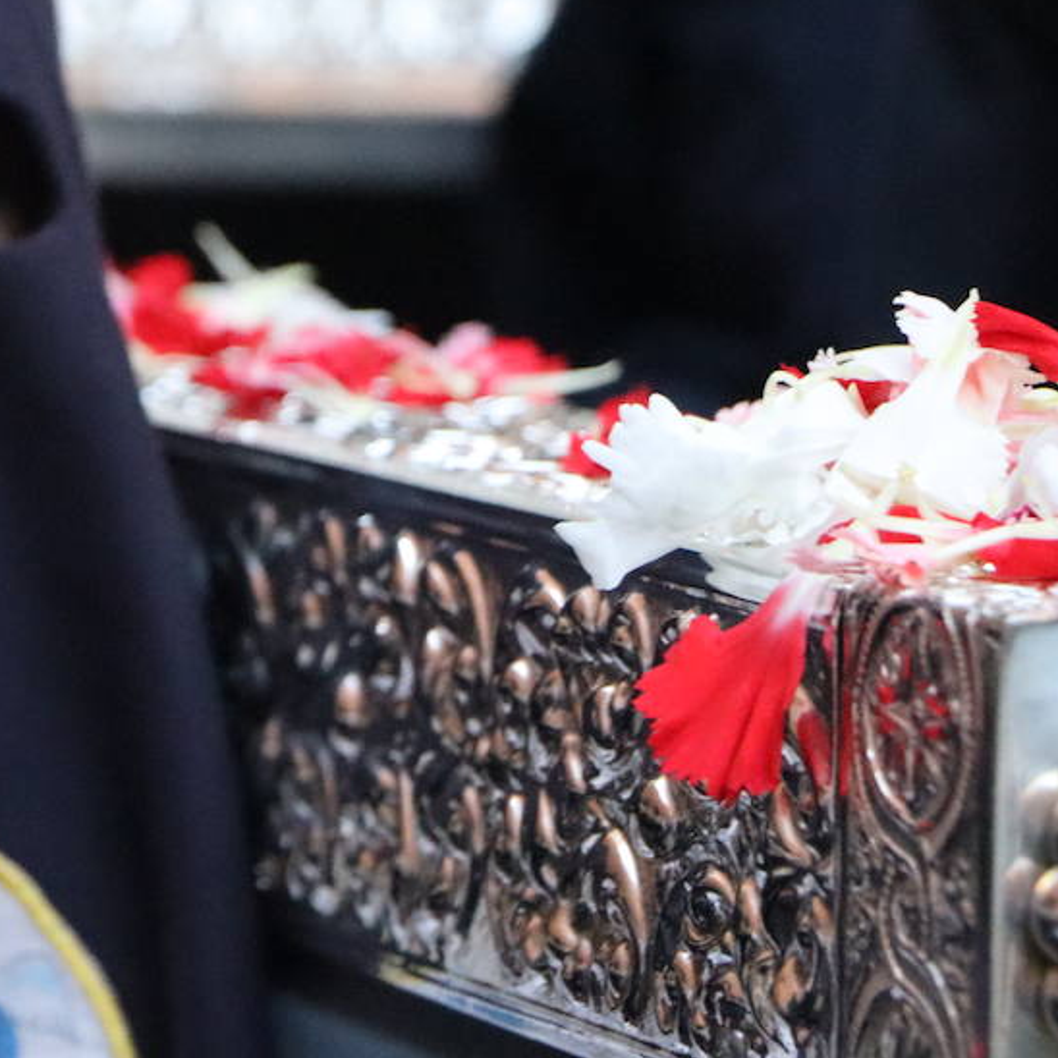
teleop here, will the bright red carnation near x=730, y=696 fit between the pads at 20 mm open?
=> No.
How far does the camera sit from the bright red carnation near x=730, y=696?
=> Approx. 1120 mm.
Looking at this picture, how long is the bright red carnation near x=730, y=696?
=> Approx. 55 mm.
